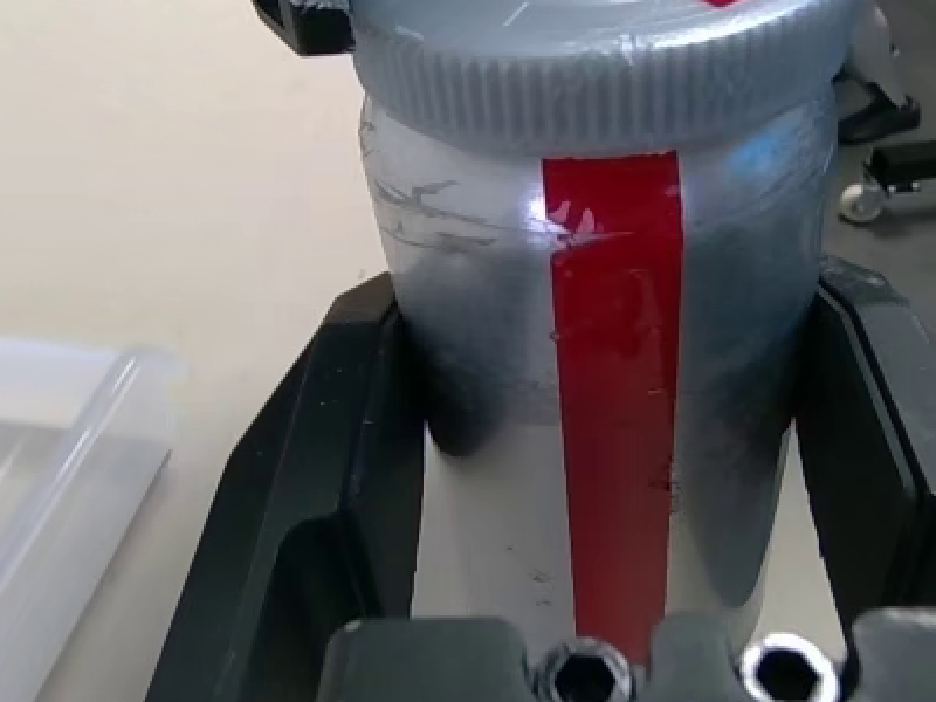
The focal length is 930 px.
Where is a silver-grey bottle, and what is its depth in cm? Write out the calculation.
Pixel: (595, 368)
Edges: (381, 232), (814, 276)
Apparent size = √((814 - 381)² + (276 - 232)²) = 435 px
Actual size ≈ 4.5 cm
Depth = focal length · actual size / apparent size = 930 · 4.5 / 435 = 9.6 cm
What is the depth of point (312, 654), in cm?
8.0
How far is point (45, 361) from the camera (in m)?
0.27
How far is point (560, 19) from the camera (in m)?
0.08
